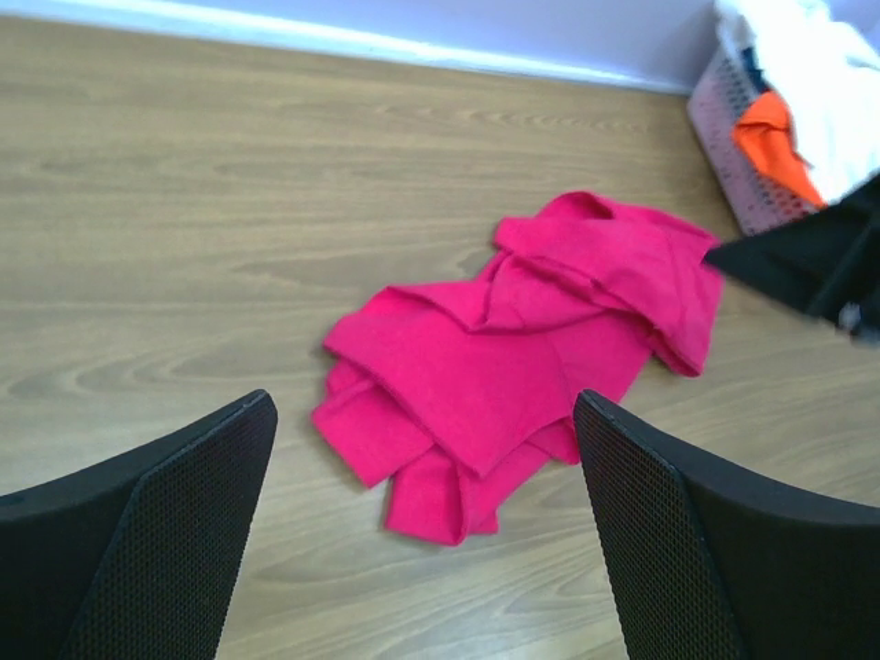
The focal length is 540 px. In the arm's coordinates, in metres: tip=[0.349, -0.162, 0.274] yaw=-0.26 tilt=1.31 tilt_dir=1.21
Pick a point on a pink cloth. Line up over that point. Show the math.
Pink cloth: pixel (457, 378)
Spot straight below the gripper: (306, 506)
Gap right in the image ≈ 0.098 m
Gap up in the image ≈ 0.091 m
Image right, in the arm's axes = (cos(yaw), sin(yaw)) = (cos(-0.26), sin(-0.26)) = (0.966, -0.257)
Image up, in the arm's axes = (-sin(yaw), cos(yaw)) = (0.257, 0.966)
Move = gap right × image right + gap up × image up = 0.098 × (0.966, -0.257) + 0.091 × (0.257, 0.966) = (0.118, 0.063) m
Target = tip + move = (0.349, -0.162) + (0.118, 0.063) = (0.467, -0.099) m
Length of the move = √(0.118² + 0.063²) = 0.134 m
Lined up before moving (within 0.02 m)? 0.134 ≥ 0.02, so no
